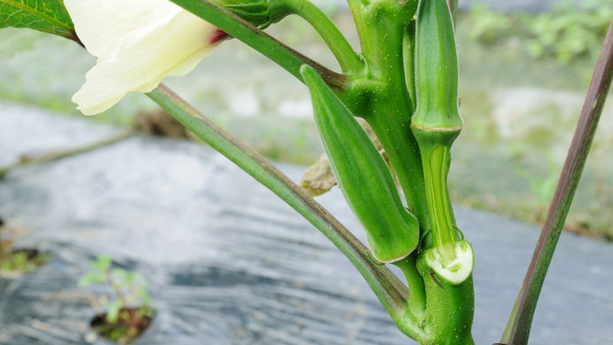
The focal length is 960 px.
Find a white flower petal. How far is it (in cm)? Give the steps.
Position in the image: (145, 60)
Edges: (73, 101), (211, 25)
Span in pixels = sqrt((211 - 73)**2 + (101 - 25)**2) = 158 px
Actual span ~ 6.0 cm
Distance = focal length * actual span / span in pixels = 960 * 6.0 / 158 = 36.5 cm
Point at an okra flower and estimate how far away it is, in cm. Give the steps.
Position in the image: (145, 28)
Edges: (81, 41), (265, 5)
Span in pixels = sqrt((265 - 81)**2 + (41 - 5)**2) = 187 px
Actual span ~ 7.3 cm
Distance = focal length * actual span / span in pixels = 960 * 7.3 / 187 = 37.5 cm
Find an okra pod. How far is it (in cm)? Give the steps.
Position in the image: (363, 176)
Edges: (306, 66), (404, 257)
Span in pixels = sqrt((404 - 306)**2 + (257 - 66)**2) = 215 px
Actual span ~ 8.6 cm
Distance = focal length * actual span / span in pixels = 960 * 8.6 / 215 = 38.4 cm
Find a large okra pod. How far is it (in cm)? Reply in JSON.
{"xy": [437, 127], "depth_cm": 37.8}
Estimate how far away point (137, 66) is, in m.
0.36
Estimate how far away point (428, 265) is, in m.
0.39
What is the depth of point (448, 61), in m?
0.38
